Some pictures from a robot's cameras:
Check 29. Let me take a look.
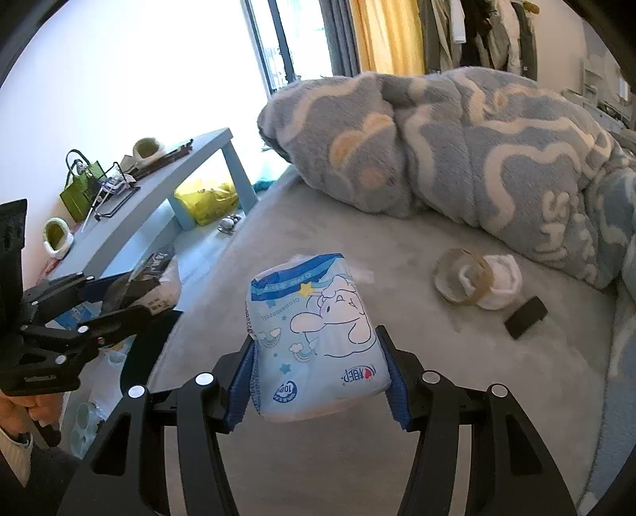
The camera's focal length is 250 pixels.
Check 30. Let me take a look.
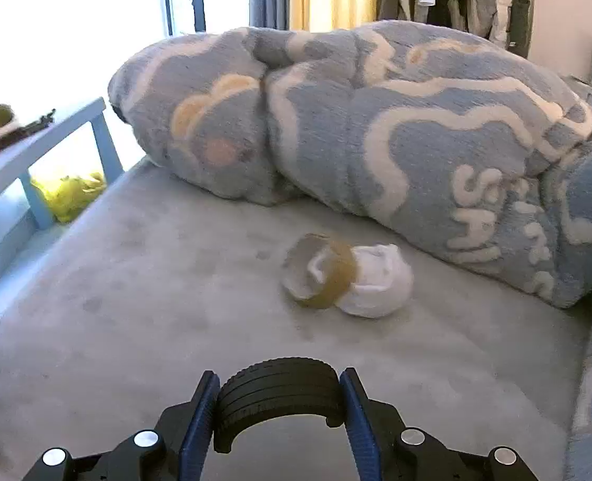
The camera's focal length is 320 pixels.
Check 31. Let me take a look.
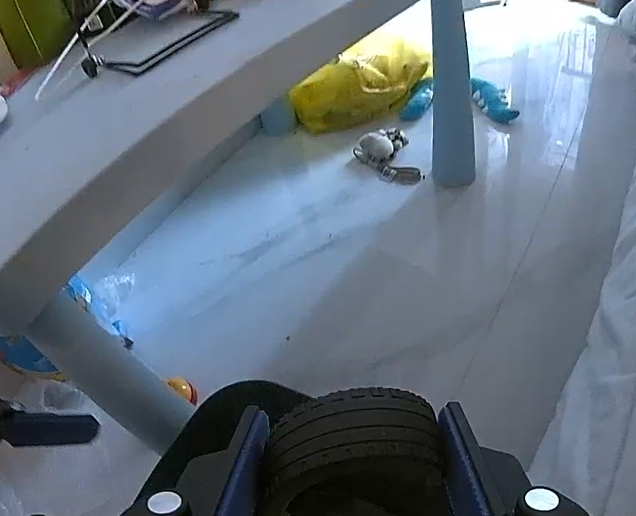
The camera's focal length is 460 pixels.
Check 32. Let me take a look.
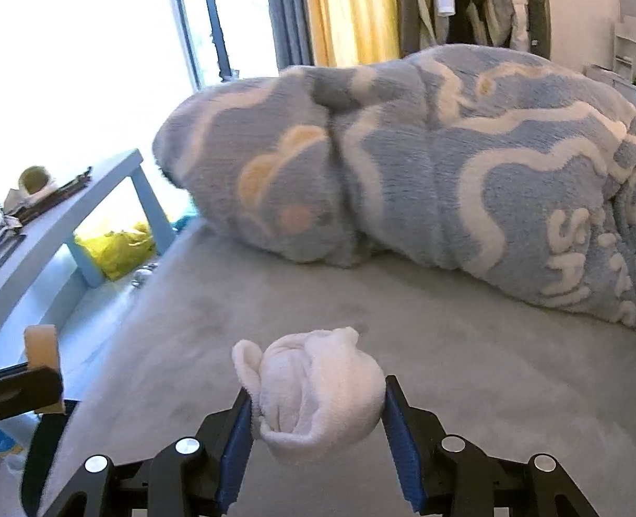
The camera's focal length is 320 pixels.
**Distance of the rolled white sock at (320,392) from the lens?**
8.6 cm or so.

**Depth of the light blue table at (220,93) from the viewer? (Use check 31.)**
Close to 31.7 cm.

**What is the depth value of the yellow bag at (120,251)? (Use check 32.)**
Estimated at 103.7 cm.

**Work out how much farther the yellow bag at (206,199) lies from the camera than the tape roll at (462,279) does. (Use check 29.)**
By about 91.7 cm.

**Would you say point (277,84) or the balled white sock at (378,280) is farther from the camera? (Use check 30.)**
I'd go with point (277,84).

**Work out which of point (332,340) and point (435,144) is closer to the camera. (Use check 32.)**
The closer one is point (332,340).

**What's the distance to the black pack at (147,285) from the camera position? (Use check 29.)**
I'd estimate 12.5 cm.

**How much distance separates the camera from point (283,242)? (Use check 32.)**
24.6 cm or so.

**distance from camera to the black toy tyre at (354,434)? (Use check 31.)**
9.4 cm or so.

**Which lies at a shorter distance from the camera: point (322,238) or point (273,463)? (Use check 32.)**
Point (273,463), it seems.

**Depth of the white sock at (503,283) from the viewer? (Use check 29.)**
Close to 15.2 cm.

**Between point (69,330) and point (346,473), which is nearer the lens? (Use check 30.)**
The nearer one is point (346,473).

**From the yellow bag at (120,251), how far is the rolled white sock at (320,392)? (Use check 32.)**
It comes to 120.7 cm.

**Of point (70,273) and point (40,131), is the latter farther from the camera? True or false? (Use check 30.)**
True.

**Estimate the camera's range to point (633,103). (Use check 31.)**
Close to 92.9 cm.

